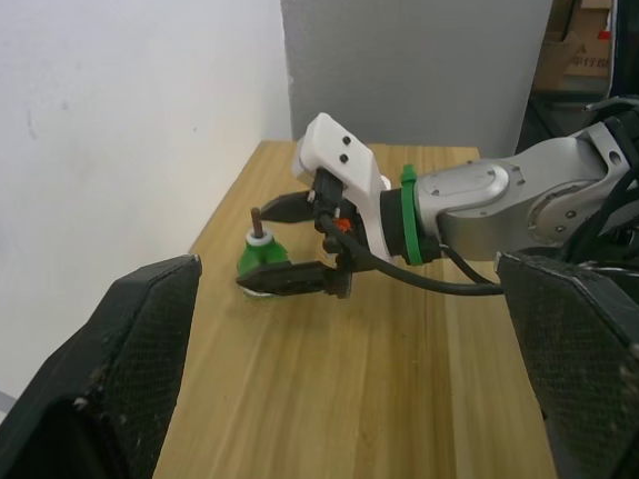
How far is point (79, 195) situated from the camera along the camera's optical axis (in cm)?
27.0

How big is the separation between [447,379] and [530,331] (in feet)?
0.74

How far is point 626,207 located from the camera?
0.25m

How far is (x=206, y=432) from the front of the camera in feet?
0.90

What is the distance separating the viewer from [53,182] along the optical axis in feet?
0.82

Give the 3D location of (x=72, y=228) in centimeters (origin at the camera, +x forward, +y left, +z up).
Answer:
(26.7, 15.4, 0.7)

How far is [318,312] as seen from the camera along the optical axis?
0.35 meters

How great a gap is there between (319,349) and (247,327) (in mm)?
60

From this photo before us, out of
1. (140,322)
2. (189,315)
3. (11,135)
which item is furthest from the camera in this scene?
(11,135)

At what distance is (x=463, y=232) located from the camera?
28.3 centimetres

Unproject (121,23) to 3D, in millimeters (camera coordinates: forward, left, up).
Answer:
(300, 140, 152)

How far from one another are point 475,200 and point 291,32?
0.53 metres

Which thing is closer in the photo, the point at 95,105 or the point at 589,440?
the point at 589,440

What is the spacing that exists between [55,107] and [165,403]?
237 millimetres

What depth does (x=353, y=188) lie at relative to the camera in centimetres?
27.5

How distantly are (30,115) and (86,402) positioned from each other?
234mm

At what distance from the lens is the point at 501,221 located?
271 millimetres

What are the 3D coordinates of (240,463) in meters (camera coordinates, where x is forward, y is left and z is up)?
(0.257, 0.047, -0.132)

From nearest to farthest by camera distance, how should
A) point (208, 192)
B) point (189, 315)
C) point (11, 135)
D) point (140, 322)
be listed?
1. point (140, 322)
2. point (189, 315)
3. point (11, 135)
4. point (208, 192)

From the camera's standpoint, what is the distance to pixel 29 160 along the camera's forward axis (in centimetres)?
23.3

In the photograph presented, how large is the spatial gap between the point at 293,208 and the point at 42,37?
0.606 feet

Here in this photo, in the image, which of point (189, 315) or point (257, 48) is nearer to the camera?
point (189, 315)

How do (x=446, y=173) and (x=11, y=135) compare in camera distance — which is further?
(x=446, y=173)
